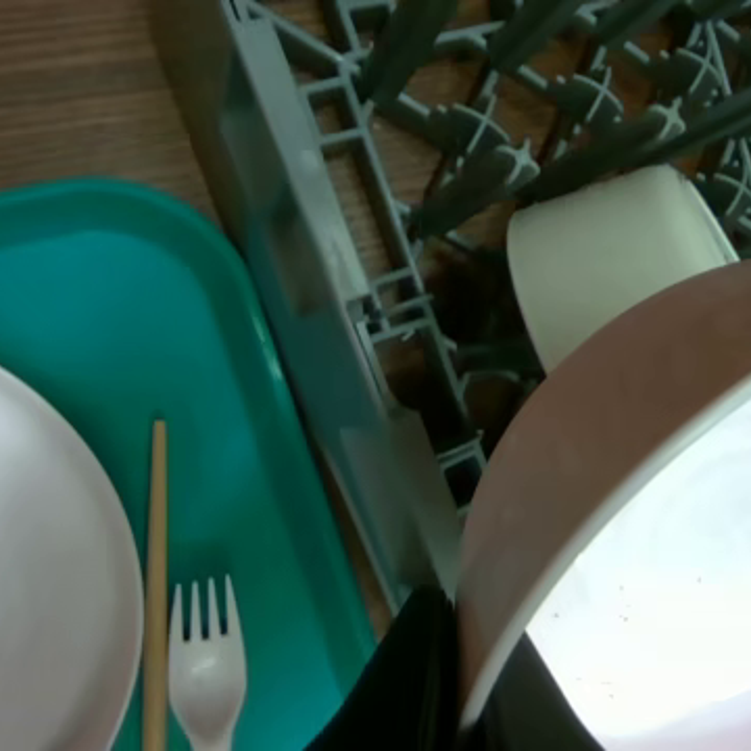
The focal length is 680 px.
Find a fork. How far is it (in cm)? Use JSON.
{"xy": [209, 666], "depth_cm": 22.9}
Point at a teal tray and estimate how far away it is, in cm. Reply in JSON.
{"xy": [74, 274], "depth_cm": 22.4}
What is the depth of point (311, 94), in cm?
23.6
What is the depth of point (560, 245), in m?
0.180
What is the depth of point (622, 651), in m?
0.118
